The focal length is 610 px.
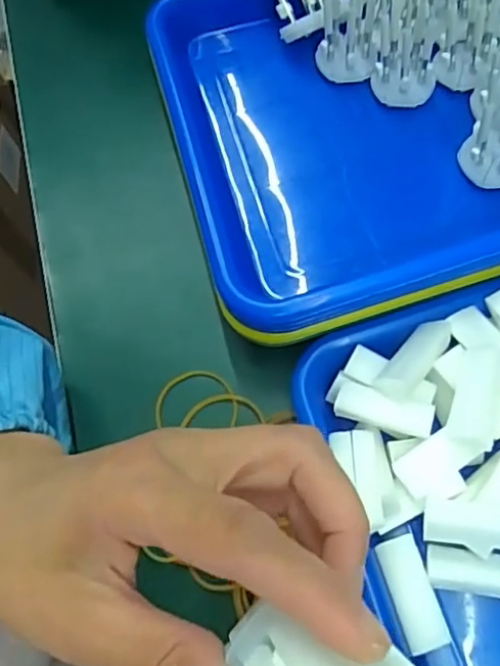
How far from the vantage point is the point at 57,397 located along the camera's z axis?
0.319m

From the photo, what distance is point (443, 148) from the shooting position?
339mm

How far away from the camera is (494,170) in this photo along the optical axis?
12.51 inches

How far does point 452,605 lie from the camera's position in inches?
10.61

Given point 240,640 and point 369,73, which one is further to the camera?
point 369,73

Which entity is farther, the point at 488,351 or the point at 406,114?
the point at 406,114

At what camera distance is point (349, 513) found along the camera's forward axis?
0.182 meters

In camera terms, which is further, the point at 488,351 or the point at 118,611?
the point at 488,351

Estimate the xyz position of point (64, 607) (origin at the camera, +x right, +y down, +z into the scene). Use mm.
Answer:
(-51, 77, 188)

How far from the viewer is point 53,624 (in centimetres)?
18.8

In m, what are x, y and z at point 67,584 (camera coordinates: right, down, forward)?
(-0.051, 0.072, 0.191)

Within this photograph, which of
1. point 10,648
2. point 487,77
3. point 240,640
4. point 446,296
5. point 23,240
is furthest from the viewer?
point 23,240

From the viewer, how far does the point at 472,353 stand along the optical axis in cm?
27.7

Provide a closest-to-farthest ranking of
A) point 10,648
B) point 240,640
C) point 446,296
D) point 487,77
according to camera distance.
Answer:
point 240,640 < point 10,648 < point 446,296 < point 487,77

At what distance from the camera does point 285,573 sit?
0.155 metres

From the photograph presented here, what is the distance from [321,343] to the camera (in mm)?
308

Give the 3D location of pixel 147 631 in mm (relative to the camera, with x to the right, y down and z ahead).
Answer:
(-27, 83, 183)

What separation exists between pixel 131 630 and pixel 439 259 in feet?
0.657

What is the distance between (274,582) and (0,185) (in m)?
0.686

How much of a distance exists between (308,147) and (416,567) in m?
0.235

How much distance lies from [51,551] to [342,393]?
5.68 inches

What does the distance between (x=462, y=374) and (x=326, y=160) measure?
0.151 metres

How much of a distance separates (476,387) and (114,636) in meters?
0.176
